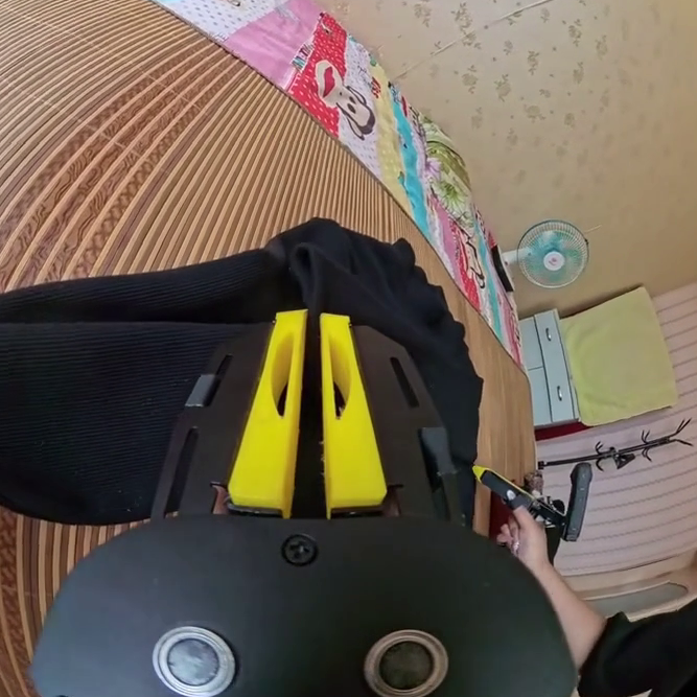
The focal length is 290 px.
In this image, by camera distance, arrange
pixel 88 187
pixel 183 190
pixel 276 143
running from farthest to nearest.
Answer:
pixel 276 143 > pixel 183 190 > pixel 88 187

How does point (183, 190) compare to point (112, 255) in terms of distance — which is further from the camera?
point (183, 190)

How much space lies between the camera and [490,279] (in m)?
1.193

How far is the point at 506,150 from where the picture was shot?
3.575 ft

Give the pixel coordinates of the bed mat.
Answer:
(17, 122)

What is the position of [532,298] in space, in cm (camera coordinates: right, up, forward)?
(155.5, 38.4, 220.7)

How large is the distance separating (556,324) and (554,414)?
0.765m

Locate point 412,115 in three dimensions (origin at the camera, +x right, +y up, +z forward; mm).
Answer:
(274, 884, 906)

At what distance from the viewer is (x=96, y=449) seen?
0.100 meters

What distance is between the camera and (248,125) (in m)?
0.244

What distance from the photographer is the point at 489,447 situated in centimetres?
68.4

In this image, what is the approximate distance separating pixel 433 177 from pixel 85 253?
1.005 meters

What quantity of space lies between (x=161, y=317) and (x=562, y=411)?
260.7cm

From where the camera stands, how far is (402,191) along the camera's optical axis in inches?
22.28

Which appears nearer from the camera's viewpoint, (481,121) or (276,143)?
(276,143)

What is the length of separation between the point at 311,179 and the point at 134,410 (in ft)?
1.012

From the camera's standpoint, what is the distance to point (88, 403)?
10.0 cm

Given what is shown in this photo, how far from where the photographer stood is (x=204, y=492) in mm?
60
